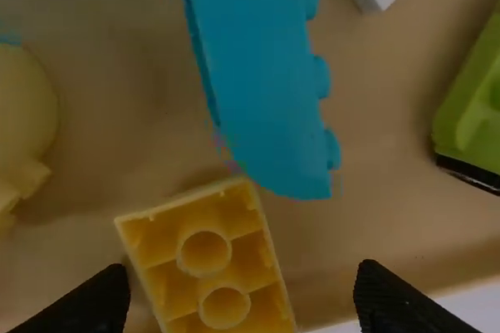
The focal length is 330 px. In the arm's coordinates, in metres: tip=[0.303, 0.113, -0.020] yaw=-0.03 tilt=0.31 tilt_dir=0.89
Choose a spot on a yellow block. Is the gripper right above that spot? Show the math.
Yellow block: at (205, 263)
Where the gripper would land: (243, 281)
Offset right in the picture ≈ -0.011 m
Offset up in the picture ≈ 0.012 m
Picture right, in the arm's axes = (cos(yaw), sin(yaw)) = (cos(-0.03), sin(-0.03)) = (1.000, -0.030)
Picture up, in the arm's axes = (-sin(yaw), cos(yaw)) = (0.030, 1.000)
Move = offset right * picture right + offset up * picture up = -0.011 * (1.000, -0.030) + 0.012 * (0.030, 1.000) = (-0.011, 0.012) m
Target = tip + move = (0.303, 0.113) + (-0.011, 0.012) = (0.292, 0.125) m
Length of the move = sqrt((-0.011)^2 + 0.012^2) = 0.016 m
Lined up (within 0.02 m)? 0.016 < 0.02, so yes
